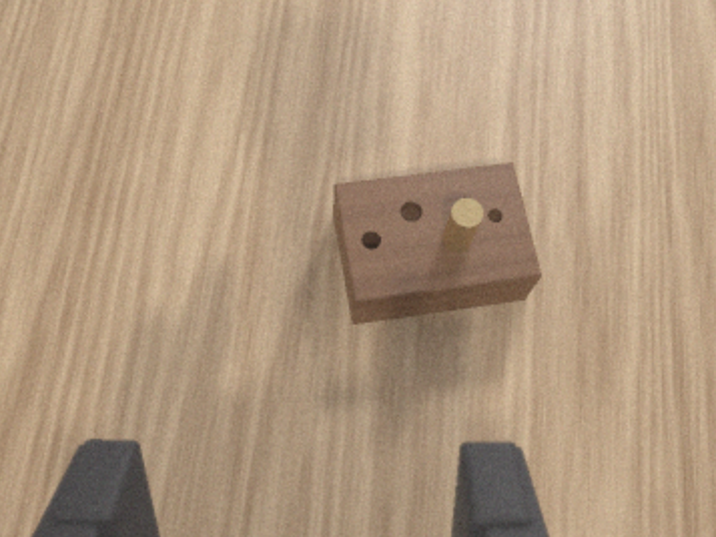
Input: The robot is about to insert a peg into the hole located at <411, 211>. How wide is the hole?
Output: 7mm.
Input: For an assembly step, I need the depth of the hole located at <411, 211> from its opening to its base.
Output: 5mm.
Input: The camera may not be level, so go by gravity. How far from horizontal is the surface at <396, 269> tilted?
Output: 0°.
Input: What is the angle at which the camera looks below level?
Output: 67°.
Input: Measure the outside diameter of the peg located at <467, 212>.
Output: 10mm.
